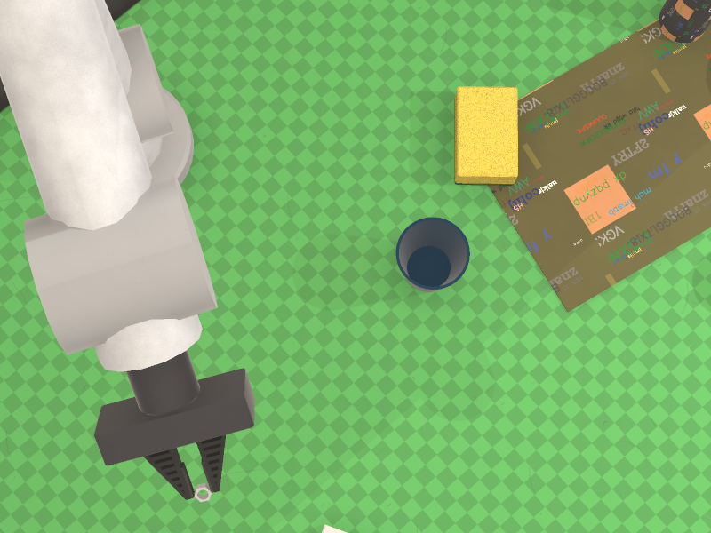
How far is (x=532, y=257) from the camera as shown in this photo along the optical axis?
4.713 feet

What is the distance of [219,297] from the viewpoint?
4.683 ft

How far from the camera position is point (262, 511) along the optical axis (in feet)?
4.543

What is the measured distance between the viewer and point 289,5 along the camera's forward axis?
4.889ft

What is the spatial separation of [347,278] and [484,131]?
21.2cm

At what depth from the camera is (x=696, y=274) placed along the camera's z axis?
1.434 m

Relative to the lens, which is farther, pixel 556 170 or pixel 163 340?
pixel 556 170

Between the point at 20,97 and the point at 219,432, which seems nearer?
the point at 20,97

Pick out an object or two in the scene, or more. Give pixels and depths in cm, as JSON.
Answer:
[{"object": "cup", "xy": [433, 254], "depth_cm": 143.3}]

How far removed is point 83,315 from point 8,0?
231mm

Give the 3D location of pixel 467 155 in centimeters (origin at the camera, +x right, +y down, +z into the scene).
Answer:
(11.7, -11.7, 141.5)

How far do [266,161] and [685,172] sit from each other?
1.484 feet

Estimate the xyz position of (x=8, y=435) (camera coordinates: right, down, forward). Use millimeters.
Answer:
(-360, 176, 1399)

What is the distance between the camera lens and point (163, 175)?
1417mm

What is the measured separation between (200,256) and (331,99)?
0.489m

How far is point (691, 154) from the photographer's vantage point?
1.456 meters

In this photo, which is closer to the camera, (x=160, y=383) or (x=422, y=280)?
(x=160, y=383)

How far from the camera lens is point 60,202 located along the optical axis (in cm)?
98.2
